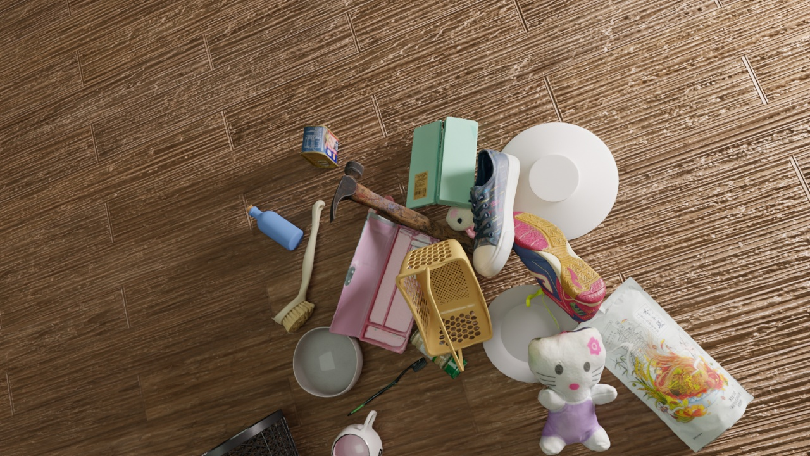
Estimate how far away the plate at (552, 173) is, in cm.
107.7
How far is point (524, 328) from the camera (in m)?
1.04
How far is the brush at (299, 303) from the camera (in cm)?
116.4
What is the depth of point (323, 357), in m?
1.08
